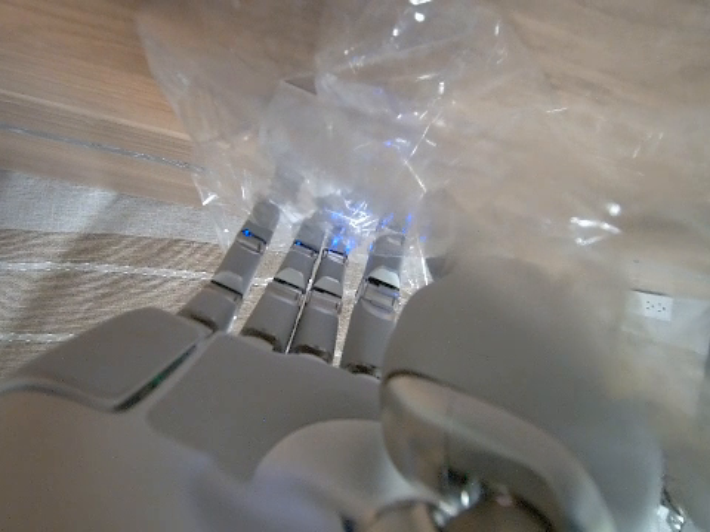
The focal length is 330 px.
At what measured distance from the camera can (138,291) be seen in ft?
1.643

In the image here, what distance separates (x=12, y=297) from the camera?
1.491 feet

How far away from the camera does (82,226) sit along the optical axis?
1.573 ft

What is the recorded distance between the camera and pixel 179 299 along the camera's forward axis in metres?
0.520

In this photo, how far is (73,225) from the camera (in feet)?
1.560

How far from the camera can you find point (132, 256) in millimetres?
499

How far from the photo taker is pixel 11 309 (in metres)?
0.456

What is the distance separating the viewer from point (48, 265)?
468mm
